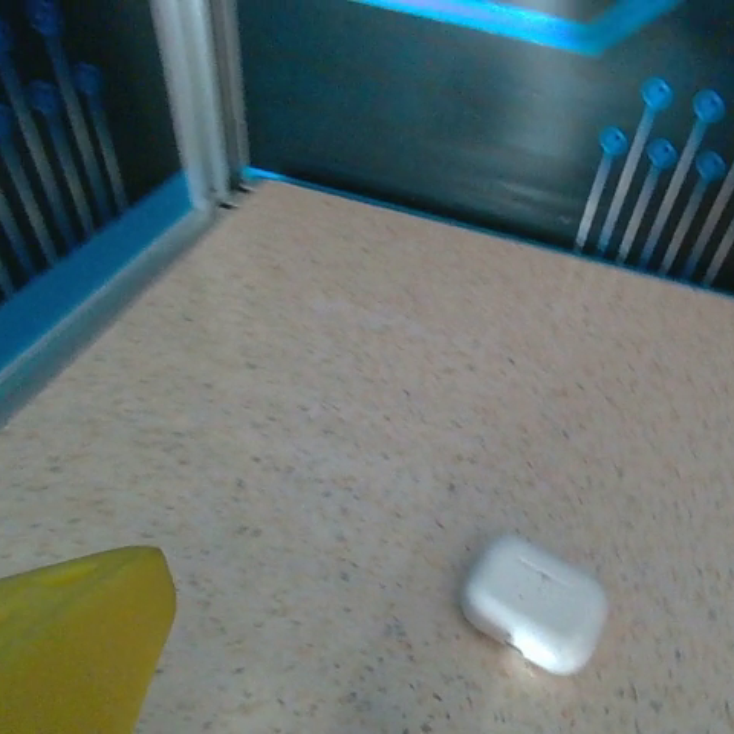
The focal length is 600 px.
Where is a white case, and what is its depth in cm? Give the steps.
Pixel: (529, 600)
Opposite edges: (472, 569), (597, 638)
Apparent size = √((597 − 472)² + (638 − 569)²) = 143 px
Physical size ≈ 5.9 cm
Depth = focal length × physical size / apparent size = 600 × 5.9 / 143 = 24.8 cm
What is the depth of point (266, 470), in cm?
29.5
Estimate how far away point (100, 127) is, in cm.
40.5
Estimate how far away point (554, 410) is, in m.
0.353
